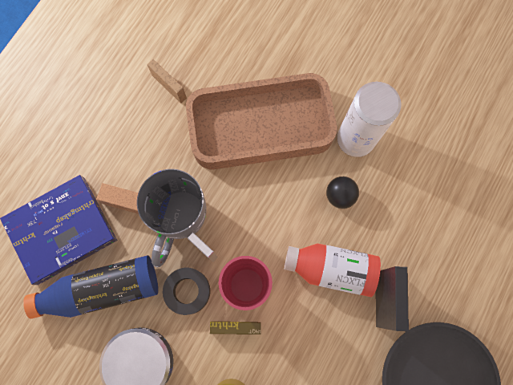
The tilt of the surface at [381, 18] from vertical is 90°.
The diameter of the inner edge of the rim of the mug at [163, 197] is 7.5 centimeters.
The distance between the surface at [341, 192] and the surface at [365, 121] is 10.9 centimeters.
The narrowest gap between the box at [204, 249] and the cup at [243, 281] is 2.2 centimeters.
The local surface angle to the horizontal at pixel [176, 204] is 0°.
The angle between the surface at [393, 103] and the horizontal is 2°.
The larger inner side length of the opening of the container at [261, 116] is 17.7 centimeters.
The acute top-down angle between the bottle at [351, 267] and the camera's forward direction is 78°.
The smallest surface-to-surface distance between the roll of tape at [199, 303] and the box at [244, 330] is 2.0 centimeters.
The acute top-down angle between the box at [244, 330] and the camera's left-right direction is 1°.
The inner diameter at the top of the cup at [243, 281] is 5.5 centimeters.
